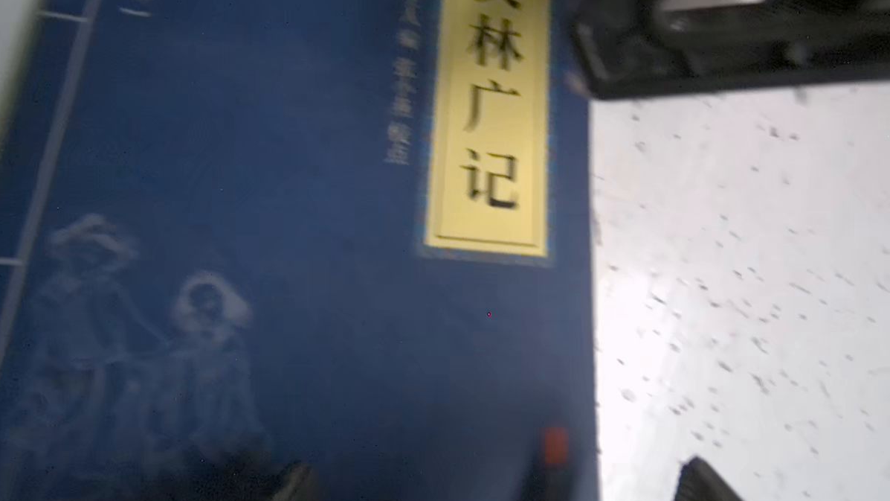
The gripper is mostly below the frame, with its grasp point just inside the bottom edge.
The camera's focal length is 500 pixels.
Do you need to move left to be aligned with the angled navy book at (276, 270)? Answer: yes
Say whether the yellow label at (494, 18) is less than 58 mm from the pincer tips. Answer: no
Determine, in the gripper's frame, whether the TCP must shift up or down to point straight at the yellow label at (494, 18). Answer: up
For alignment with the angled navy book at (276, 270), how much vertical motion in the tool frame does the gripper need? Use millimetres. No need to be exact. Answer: 25 up
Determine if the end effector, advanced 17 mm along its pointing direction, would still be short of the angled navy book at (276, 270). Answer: yes
